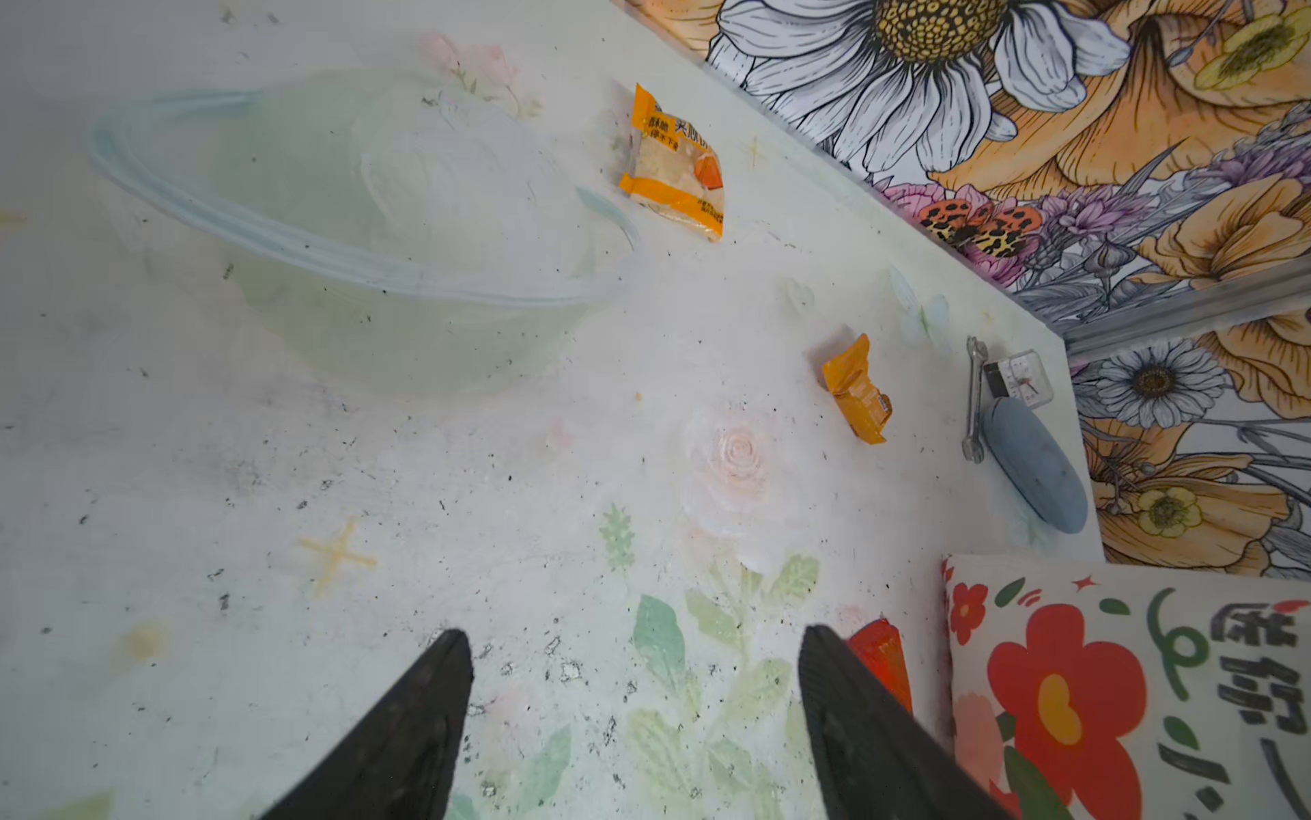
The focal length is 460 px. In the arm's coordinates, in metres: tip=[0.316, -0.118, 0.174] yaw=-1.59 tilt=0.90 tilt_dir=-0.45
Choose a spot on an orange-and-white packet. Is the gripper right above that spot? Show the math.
Orange-and-white packet: pixel (674, 169)
Spot straight below the gripper: (482, 606)
Error right in the image ≈ 0.104 m
Error up in the image ≈ 0.272 m
Image right, in the arm's axes = (cos(yaw), sin(yaw)) = (cos(-1.59), sin(-1.59)) = (-0.019, -1.000)
Image up, in the arm's axes = (-sin(yaw), cos(yaw)) = (1.000, -0.019)
Move = error right · image right + error up · image up = 0.104 · (-0.019, -1.000) + 0.272 · (1.000, -0.019) = (0.270, -0.109) m
New position = tip + move = (0.316, -0.118) + (0.270, -0.109) = (0.586, -0.227) m
Length of the move = √(0.270² + (-0.109)²) = 0.291 m
Lined up (within 0.02 m)? 0.291 ≥ 0.02, so no
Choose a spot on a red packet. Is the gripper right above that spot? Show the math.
Red packet: pixel (879, 653)
Spot straight below the gripper: (482, 606)
Error right in the image ≈ 0.285 m
Error up in the image ≈ -0.043 m
Image right, in the arm's axes = (cos(yaw), sin(yaw)) = (cos(-1.59), sin(-1.59)) = (-0.019, -1.000)
Image up, in the arm's axes = (-sin(yaw), cos(yaw)) = (1.000, -0.019)
Move = error right · image right + error up · image up = 0.285 · (-0.019, -1.000) + (-0.043) · (1.000, -0.019) = (-0.048, -0.284) m
New position = tip + move = (0.316, -0.118) + (-0.048, -0.284) = (0.268, -0.402) m
Length of the move = √((-0.048)² + (-0.284)²) = 0.288 m
Lined up (within 0.02 m)? 0.288 ≥ 0.02, so no
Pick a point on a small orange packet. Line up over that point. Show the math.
Small orange packet: pixel (854, 397)
Spot straight below the gripper: (482, 606)
Error right in the image ≈ 0.279 m
Error up in the image ≈ 0.137 m
Image right, in the arm's axes = (cos(yaw), sin(yaw)) = (cos(-1.59), sin(-1.59)) = (-0.019, -1.000)
Image up, in the arm's axes = (-sin(yaw), cos(yaw)) = (1.000, -0.019)
Move = error right · image right + error up · image up = 0.279 · (-0.019, -1.000) + 0.137 · (1.000, -0.019) = (0.132, -0.282) m
New position = tip + move = (0.316, -0.118) + (0.132, -0.282) = (0.448, -0.400) m
Length of the move = √(0.132² + (-0.282)²) = 0.311 m
Lined up before the move (within 0.02 m)? 0.311 ≥ 0.02, so no
